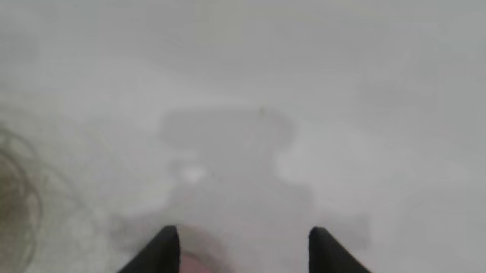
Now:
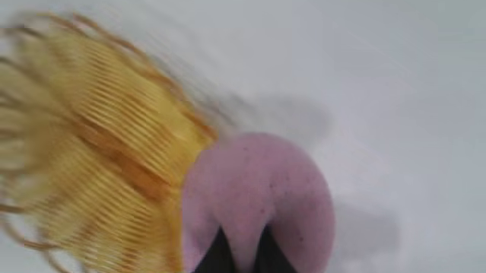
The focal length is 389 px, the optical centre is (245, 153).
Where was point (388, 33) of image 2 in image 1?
[103, 27]
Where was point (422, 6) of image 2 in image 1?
out of view
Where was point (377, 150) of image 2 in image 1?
[127, 138]
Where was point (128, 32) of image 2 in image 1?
out of view
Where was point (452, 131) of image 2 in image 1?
[188, 100]
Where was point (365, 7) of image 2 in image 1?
[74, 9]
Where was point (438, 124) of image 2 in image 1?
[174, 97]
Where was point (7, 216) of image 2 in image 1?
out of view
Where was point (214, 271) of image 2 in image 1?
on the gripper
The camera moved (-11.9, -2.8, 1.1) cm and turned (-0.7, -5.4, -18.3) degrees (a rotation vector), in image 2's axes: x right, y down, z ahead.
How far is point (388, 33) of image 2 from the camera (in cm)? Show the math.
In image 1: (103, 27)
Lens distortion: small
Without the rotation = (103, 27) rotated by (0.7, 5.4, 18.3) degrees = (188, -7)
Parallax in x = 188 − 388 = -200 px
Pixels from centre = 188 − 245 = -57 px
Depth = (focal length × move right − pixels from centre × move ahead) ÷ parallax = (389 × (-11.9) − (-57) × 1.1) ÷ (-200) = (-4629.1 − (-62.7)) ÷ (-200) = -4566.4 ÷ (-200) = 22.8 cm
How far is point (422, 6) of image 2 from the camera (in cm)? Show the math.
In image 1: out of view, so can't triangulate
Estimated depth ≈ 23.2 cm
